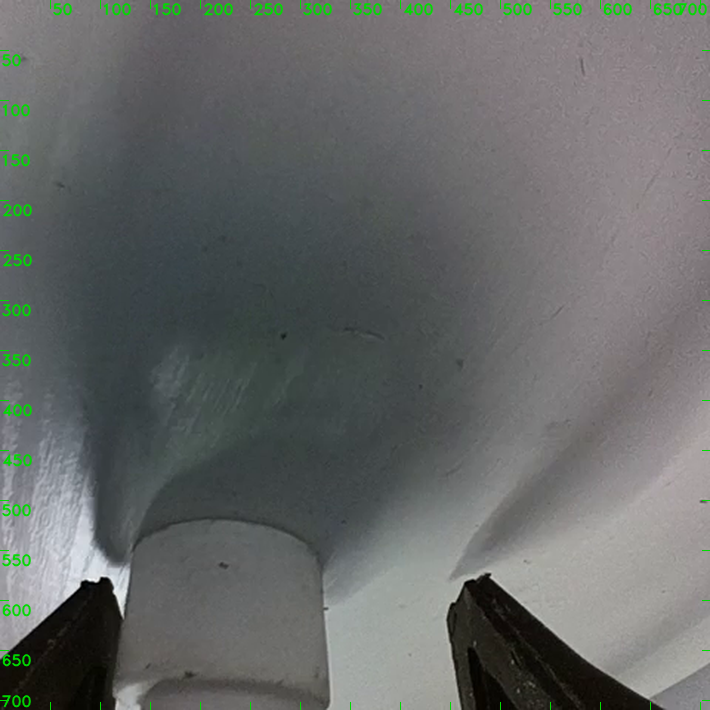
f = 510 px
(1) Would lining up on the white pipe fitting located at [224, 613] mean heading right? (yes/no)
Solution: No.
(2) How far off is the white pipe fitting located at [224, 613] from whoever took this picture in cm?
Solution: Roughly 7.1 cm.
